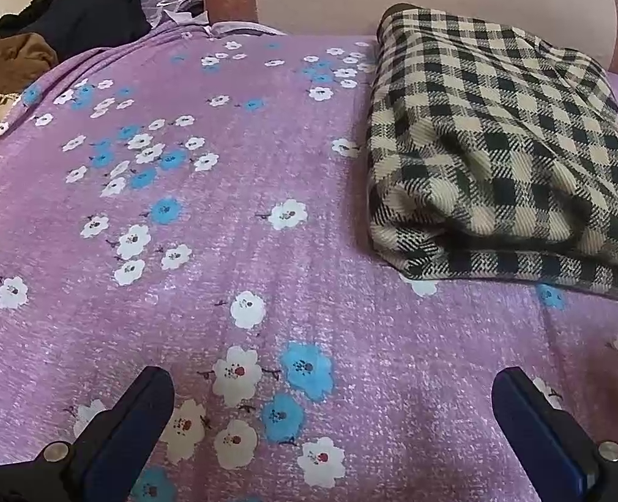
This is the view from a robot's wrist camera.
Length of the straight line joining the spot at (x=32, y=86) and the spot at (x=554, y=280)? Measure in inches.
22.5 in

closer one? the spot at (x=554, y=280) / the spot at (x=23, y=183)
the spot at (x=554, y=280)

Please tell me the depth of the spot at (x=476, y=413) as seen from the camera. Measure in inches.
5.7 in

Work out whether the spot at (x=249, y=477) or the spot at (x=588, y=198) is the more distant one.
the spot at (x=588, y=198)

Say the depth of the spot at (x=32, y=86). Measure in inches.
13.8 in

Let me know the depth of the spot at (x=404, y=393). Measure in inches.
6.0 in

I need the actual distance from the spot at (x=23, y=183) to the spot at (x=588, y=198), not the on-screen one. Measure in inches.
17.2 in

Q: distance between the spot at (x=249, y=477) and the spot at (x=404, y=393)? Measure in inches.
3.0 in

